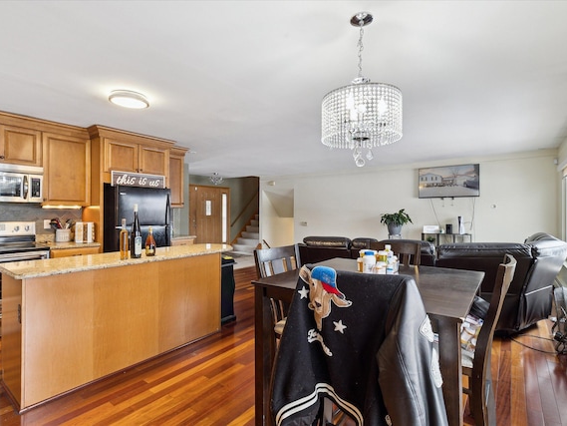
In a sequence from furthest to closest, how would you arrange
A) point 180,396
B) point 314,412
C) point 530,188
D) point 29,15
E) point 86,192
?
point 530,188
point 86,192
point 180,396
point 29,15
point 314,412

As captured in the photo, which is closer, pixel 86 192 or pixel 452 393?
pixel 452 393

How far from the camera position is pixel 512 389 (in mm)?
2163

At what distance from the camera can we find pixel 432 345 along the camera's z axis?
1.10 meters

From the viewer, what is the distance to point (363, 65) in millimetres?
2249

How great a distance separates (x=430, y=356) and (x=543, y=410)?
5.17 feet

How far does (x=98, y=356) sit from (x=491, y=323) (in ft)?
8.10

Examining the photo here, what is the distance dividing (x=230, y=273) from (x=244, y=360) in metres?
1.05

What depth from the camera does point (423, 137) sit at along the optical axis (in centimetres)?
430

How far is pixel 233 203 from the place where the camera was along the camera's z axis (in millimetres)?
10005

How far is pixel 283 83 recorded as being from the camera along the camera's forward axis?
2535 mm

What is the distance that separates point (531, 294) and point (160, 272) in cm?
341

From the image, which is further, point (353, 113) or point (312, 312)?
point (353, 113)

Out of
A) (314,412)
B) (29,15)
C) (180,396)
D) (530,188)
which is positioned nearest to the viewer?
(314,412)

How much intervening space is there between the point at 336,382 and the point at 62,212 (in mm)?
4238

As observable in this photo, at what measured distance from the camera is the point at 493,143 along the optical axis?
4677mm

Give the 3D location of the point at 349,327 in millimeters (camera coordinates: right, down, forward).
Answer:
(245, 426, 1163)

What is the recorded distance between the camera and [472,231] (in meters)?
5.94

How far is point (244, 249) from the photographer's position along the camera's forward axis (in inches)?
367

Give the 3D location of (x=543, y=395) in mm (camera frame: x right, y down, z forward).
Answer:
(1736, 1217, 2087)

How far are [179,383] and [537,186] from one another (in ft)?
20.4

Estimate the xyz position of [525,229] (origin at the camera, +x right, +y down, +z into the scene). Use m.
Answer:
(4.24, 0.30, 5.48)

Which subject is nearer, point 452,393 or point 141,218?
point 452,393
